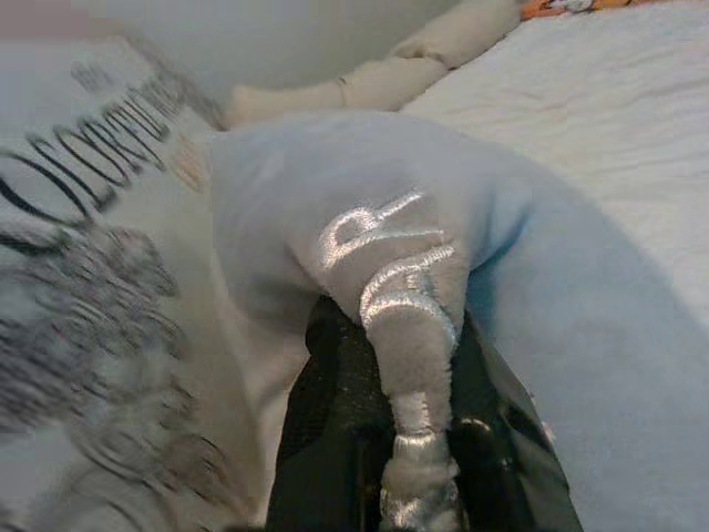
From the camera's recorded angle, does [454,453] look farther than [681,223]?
No

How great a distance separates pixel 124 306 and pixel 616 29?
3.010 ft

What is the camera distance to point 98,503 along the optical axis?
0.502 ft

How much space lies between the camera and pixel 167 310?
10.28 inches

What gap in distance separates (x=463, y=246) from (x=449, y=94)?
0.904 meters

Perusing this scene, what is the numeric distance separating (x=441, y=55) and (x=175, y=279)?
2.943 ft

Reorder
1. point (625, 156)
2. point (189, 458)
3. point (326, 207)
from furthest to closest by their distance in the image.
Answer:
point (625, 156) > point (189, 458) > point (326, 207)

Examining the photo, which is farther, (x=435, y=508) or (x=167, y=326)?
(x=167, y=326)

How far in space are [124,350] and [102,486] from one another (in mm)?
67

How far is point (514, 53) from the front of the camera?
908 millimetres

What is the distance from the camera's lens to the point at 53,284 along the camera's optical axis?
20.2 cm

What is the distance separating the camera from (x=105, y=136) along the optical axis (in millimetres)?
365

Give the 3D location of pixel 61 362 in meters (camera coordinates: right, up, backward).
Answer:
(-0.117, -0.038, -0.178)

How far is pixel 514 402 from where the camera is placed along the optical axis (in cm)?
6.1

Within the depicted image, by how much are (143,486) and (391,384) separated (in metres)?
0.155

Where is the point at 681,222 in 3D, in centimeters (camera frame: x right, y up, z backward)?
(27.8, 3.9, -38.2)

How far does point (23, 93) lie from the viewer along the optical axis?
30.8 cm

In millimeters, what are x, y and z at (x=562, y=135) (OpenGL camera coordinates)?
(269, 173, -586)

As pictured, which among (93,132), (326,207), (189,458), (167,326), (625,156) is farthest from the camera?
(625,156)

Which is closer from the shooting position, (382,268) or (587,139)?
(382,268)

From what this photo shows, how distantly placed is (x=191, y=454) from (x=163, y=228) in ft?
0.593

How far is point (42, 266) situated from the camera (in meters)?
0.204

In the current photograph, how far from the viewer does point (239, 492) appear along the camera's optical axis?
21.1 centimetres
